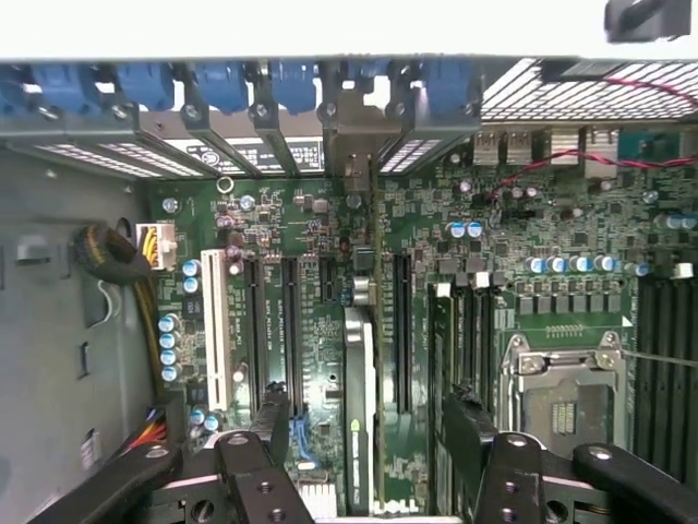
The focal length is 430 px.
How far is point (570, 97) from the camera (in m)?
0.165
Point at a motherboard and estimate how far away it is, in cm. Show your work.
Position in the image: (410, 288)
Edges: (163, 349), (642, 316)
Apparent size = √((642 − 163)² + (349 − 316)²) = 480 px
True size ≈ 27.3 cm
Depth = focal length × true size ÷ apparent size = 430 × 27.3 ÷ 480 = 24.5 cm
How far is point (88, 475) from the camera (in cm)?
18.0
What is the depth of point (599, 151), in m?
0.211
